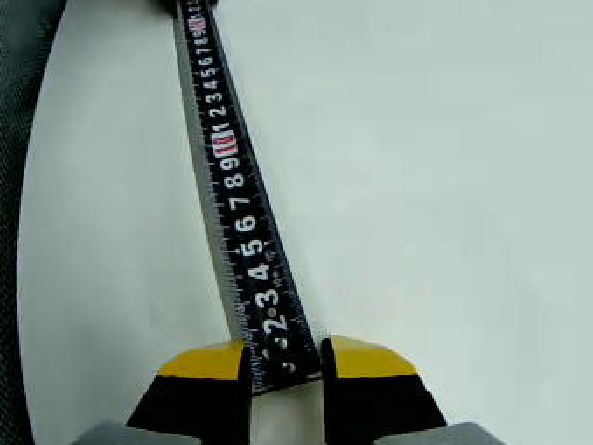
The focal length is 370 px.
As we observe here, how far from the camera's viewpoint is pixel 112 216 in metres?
0.158

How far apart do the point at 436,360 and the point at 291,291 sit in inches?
2.51

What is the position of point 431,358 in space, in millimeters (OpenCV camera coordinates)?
(52, 54, 132)

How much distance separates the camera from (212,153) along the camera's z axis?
0.525ft

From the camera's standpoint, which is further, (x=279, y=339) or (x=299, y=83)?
(x=299, y=83)

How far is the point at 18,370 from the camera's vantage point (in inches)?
5.34

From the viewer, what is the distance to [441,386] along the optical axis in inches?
5.00

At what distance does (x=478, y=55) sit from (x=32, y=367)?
0.302 m

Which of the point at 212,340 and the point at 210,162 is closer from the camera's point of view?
the point at 212,340

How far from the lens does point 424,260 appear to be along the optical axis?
5.86 inches

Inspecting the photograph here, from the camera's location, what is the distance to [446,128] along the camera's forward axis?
0.177m

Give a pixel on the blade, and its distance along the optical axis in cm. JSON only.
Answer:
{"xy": [230, 167], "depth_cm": 15.7}

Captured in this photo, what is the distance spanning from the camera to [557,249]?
148 millimetres

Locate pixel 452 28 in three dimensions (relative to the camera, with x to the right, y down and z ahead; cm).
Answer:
(11.0, -12.8, 21.4)

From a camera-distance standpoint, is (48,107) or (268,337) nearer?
(268,337)

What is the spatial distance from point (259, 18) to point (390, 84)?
0.328 feet

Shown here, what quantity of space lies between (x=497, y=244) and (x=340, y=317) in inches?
3.08

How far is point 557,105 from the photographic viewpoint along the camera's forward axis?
186 mm
